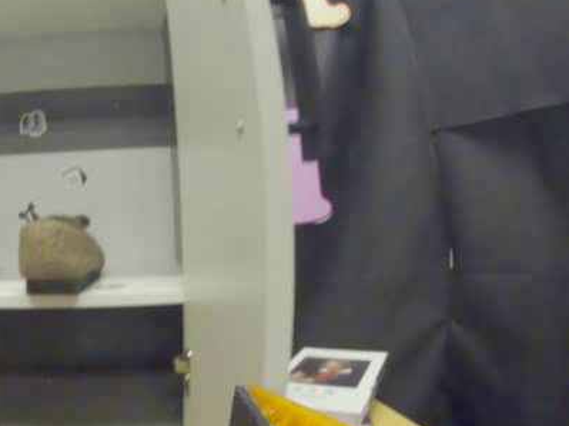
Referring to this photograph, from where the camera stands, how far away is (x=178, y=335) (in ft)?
2.366

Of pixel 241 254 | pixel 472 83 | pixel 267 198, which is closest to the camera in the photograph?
pixel 267 198

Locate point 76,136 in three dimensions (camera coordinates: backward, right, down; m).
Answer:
(-0.664, -0.326, -0.143)

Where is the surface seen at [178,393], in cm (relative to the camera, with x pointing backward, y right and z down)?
(-57.3, -12.8, 28.3)

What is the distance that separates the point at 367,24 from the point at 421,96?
0.854 feet

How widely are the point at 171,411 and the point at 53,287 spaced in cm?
25.5

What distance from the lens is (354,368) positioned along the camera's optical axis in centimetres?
75.1

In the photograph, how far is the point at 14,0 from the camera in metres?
0.498

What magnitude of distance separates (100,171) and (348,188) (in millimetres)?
651

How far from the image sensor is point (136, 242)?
70.3 cm

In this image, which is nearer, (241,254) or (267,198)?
(267,198)

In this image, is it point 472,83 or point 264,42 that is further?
point 472,83

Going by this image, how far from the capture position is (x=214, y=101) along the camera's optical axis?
304mm

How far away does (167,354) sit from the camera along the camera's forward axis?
71.4cm

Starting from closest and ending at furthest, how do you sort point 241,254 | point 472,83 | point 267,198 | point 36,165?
1. point 267,198
2. point 241,254
3. point 36,165
4. point 472,83

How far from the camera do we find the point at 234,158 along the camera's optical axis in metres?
0.269

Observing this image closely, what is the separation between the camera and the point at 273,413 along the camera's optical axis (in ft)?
0.436

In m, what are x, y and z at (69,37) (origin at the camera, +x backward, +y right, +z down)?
(-0.655, -0.339, -0.343)

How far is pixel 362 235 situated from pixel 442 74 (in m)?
0.532

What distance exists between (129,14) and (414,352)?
116.5 centimetres

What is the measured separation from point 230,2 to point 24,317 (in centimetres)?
64.3

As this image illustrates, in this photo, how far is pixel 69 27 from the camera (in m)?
0.635

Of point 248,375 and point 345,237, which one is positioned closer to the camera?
point 248,375
